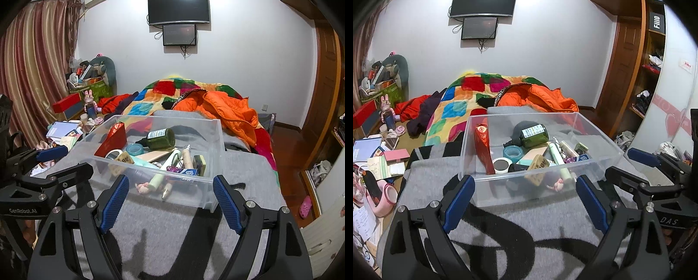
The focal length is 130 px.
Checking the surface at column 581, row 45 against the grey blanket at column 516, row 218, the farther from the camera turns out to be the surface at column 581, row 45.
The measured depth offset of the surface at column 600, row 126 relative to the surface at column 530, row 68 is 0.33 meters.
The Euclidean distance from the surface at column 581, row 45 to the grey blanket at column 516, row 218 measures 2.24 meters.
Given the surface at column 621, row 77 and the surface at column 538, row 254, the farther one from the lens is the surface at column 621, row 77.
